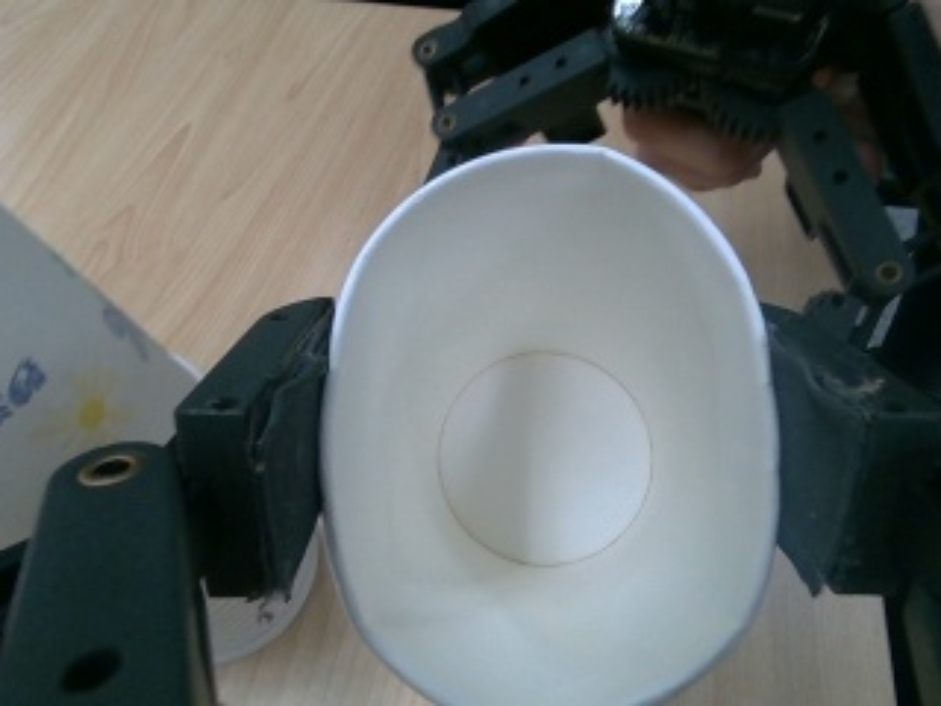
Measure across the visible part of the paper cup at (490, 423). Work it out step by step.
Physical span ≈ 6.4 cm
Edge pixels: (324, 423), (774, 423)
Span in pixels = 774 − 324 = 450 px
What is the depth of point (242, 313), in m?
0.314
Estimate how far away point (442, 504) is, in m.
0.123
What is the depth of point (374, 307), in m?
0.098
